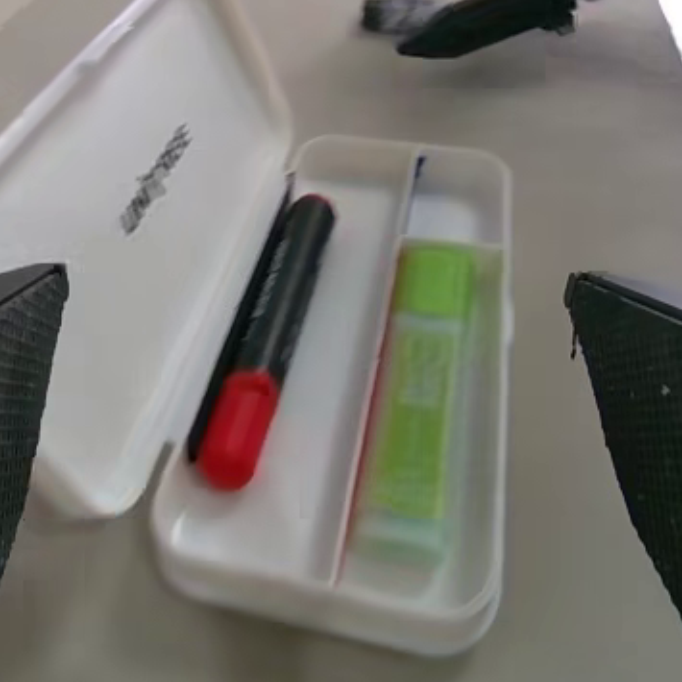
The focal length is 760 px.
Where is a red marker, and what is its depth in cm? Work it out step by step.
Pixel: (250, 394)
Opposite edges: (245, 334), (292, 350)
Size in pixels = sqrt((292 - 245)**2 + (350 - 334)**2) = 50 px
Physical size ~ 1.6 cm
Distance = focal length * physical size / size in pixels = 760 * 1.6 / 50 = 24.3 cm
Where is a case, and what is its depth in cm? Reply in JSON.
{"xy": [143, 173], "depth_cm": 23.2}
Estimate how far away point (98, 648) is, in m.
0.189
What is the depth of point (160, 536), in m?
0.201
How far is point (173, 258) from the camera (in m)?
0.239
